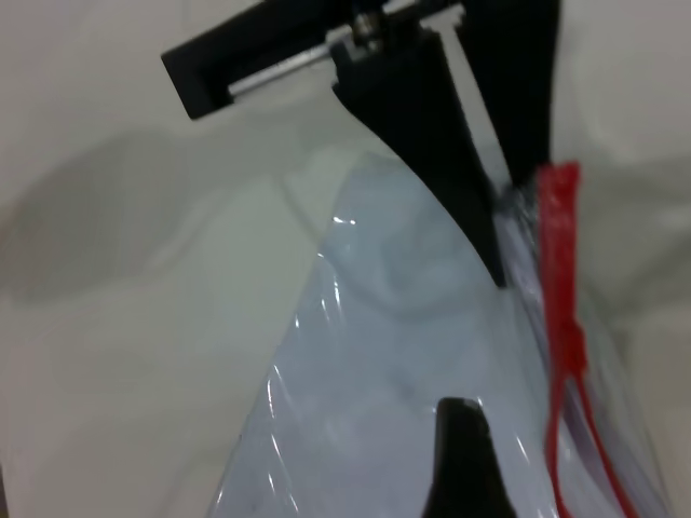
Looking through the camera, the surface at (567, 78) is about 32 centimetres away.
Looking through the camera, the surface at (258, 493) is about 30 centimetres away.
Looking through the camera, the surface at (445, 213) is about 32 centimetres away.
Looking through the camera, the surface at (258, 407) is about 32 centimetres away.
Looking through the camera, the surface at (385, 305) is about 31 centimetres away.
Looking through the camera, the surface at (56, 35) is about 51 centimetres away.
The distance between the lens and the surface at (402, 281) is 32 centimetres.
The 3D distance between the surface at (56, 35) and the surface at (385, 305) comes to 37 centimetres.
